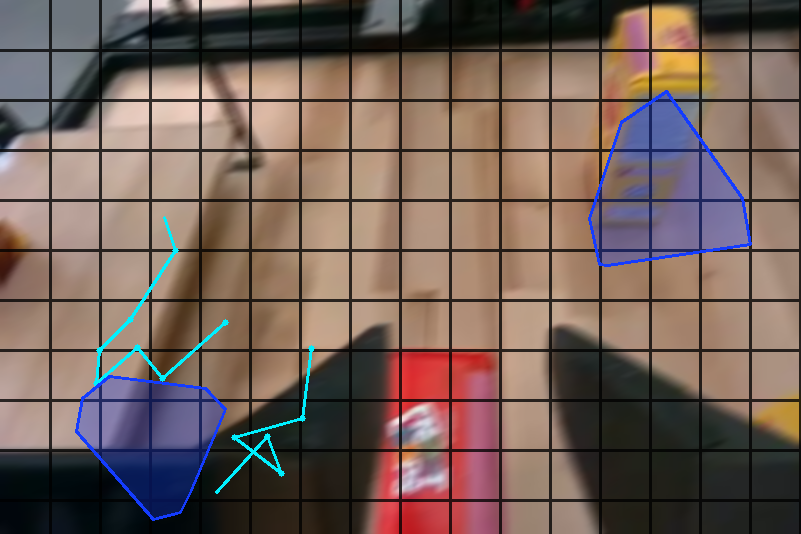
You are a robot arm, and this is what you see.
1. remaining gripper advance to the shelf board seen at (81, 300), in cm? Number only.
19.0
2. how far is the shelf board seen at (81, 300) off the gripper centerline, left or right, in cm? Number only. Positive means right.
-22.8
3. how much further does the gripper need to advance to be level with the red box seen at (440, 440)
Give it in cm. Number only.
3.9
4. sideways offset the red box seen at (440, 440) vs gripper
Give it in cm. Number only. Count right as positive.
-0.5
